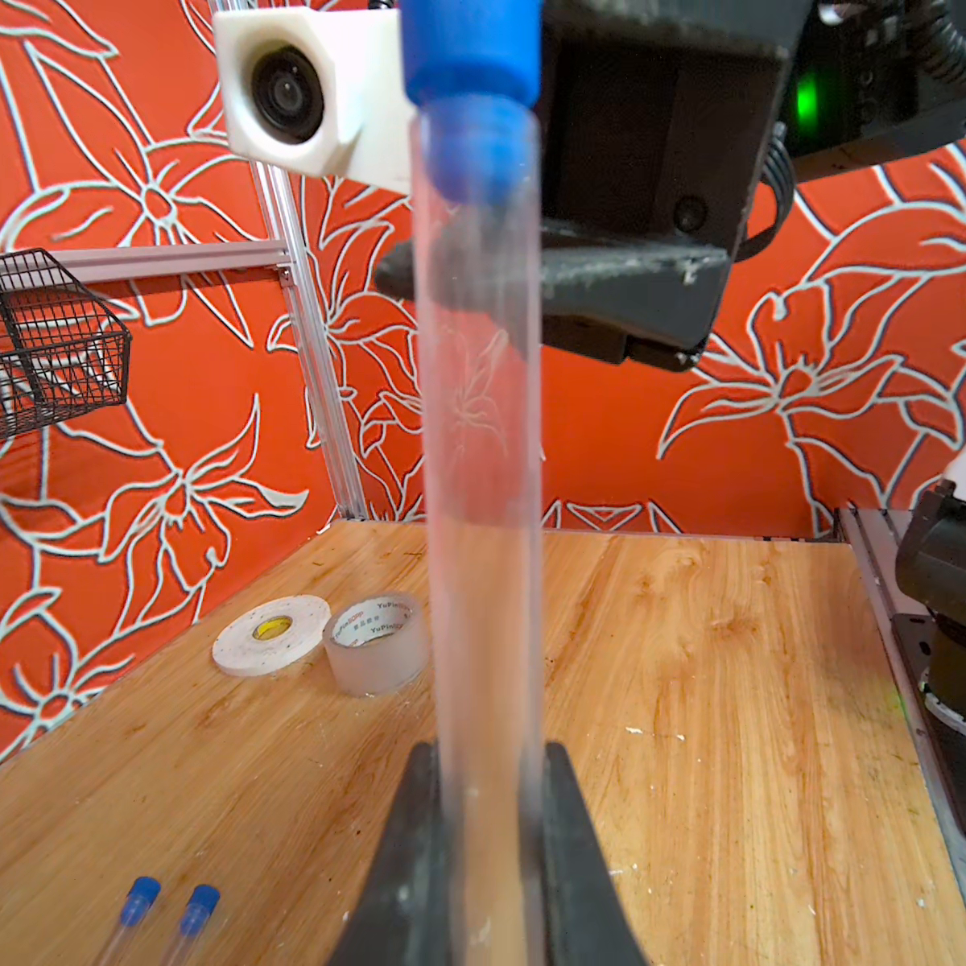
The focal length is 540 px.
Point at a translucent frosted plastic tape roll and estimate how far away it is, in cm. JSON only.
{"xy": [376, 659], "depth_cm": 48.4}
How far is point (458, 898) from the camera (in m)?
0.066
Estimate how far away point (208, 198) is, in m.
0.702
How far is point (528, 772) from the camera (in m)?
0.069
